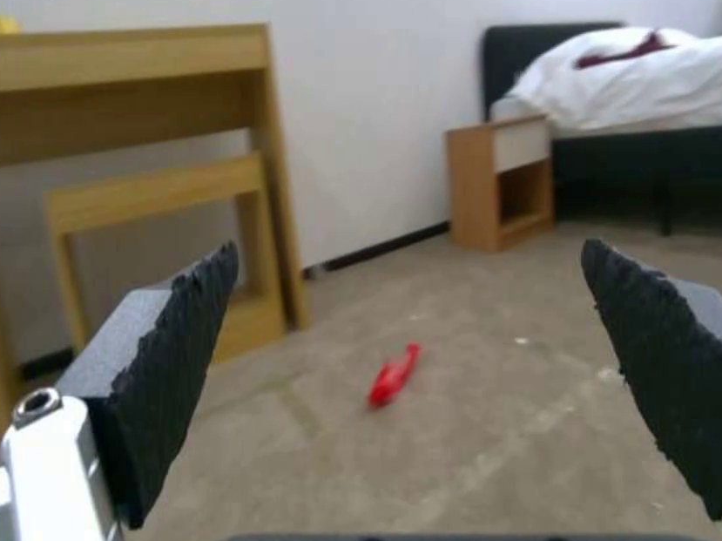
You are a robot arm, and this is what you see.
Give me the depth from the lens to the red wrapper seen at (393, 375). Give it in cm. 105 cm
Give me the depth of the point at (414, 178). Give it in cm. 228 cm
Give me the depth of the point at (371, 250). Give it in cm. 220 cm
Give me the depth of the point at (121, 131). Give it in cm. 156 cm
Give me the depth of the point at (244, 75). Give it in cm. 154 cm
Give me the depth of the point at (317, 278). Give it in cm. 206 cm
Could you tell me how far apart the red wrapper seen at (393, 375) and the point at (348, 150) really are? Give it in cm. 123 cm
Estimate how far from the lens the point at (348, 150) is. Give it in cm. 209 cm
